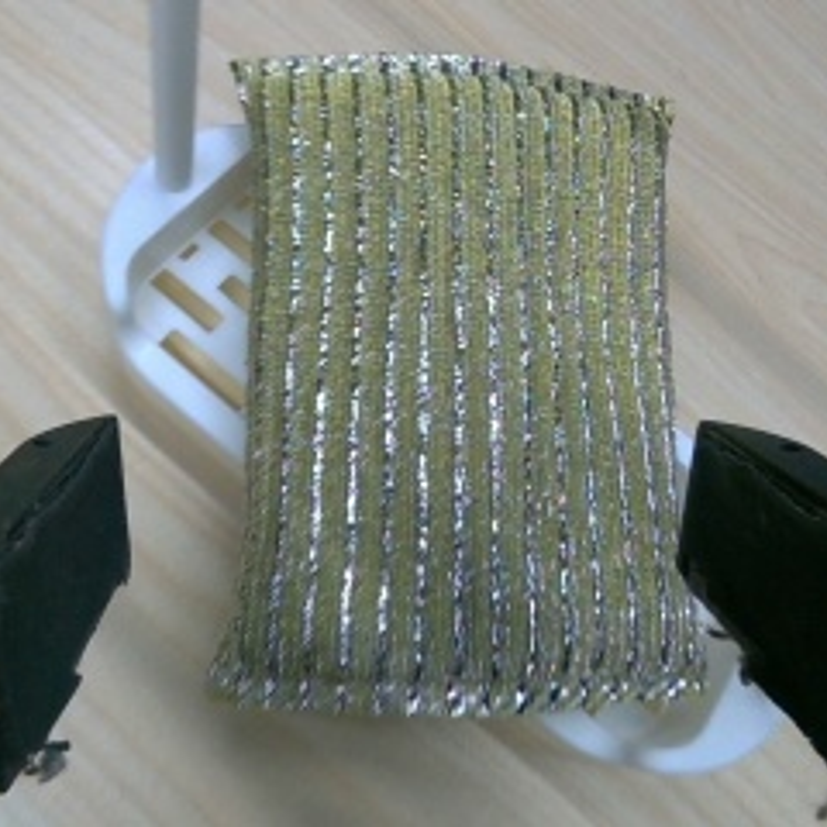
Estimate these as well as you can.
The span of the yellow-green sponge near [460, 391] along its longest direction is 5.0 inches.
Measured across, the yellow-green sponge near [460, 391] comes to 3.4 inches.
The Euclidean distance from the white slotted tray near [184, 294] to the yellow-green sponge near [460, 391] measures 2.6 inches.
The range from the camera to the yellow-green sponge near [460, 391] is 5.6 inches.
